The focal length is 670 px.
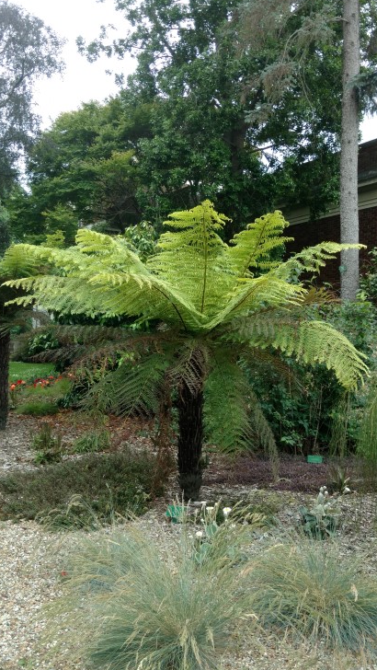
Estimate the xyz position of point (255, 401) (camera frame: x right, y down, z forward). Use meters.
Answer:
(0.42, 0.42, 4.18)

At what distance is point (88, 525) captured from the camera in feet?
13.0

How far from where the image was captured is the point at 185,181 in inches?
604

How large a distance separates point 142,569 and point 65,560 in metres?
0.81

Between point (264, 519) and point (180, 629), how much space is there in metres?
1.57

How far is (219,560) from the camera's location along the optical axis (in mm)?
2733

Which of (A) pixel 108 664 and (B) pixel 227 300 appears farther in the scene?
(B) pixel 227 300

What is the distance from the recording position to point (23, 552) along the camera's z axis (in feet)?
12.2

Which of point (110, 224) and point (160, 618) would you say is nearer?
point (160, 618)

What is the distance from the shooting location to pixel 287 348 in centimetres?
463

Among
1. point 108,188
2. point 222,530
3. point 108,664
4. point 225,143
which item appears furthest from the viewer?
point 108,188

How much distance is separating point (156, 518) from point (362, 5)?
15151mm

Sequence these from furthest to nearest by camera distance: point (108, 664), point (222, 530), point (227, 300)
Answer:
point (227, 300), point (222, 530), point (108, 664)

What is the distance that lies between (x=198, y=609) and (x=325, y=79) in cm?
1475

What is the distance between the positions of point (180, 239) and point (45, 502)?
202cm

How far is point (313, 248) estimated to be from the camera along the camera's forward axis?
4.08 metres

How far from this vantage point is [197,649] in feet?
7.57

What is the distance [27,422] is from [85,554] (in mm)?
5269

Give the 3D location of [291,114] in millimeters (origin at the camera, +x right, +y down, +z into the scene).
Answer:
(2362, -5068, 15406)

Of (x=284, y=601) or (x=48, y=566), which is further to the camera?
(x=48, y=566)

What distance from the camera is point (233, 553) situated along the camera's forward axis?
290cm

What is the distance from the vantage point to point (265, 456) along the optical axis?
6.56 metres

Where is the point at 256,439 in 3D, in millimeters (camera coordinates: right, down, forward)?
(521, 805, 5109)
